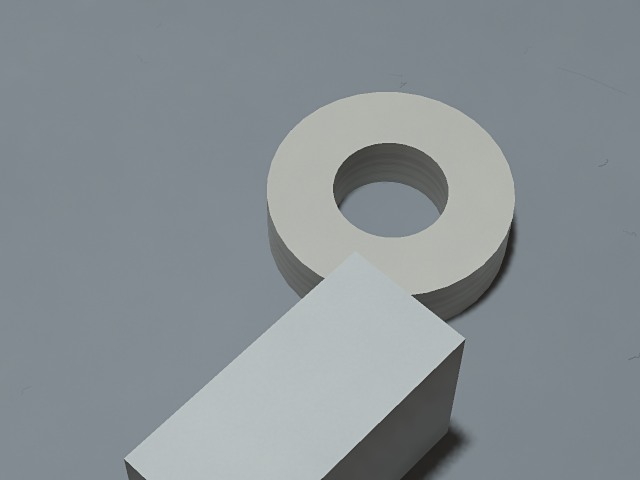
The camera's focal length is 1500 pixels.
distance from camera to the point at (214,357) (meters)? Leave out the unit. 0.405
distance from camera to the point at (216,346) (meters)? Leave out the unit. 0.407
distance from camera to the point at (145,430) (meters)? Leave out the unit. 0.393
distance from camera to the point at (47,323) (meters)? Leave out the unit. 0.411
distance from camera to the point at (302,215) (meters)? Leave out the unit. 0.408
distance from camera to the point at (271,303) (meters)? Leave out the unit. 0.415
